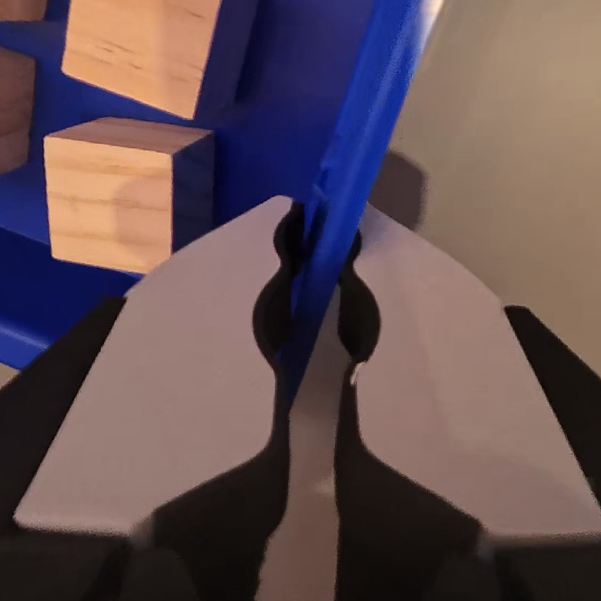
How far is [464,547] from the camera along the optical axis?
0.215 ft

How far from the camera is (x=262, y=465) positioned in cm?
7.2

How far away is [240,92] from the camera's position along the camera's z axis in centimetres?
18.2

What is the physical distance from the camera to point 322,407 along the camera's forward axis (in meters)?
0.241

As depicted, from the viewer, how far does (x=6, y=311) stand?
0.638 ft

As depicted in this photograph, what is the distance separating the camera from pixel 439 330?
0.296ft

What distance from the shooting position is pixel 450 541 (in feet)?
0.220

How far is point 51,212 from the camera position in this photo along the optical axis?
17.2cm
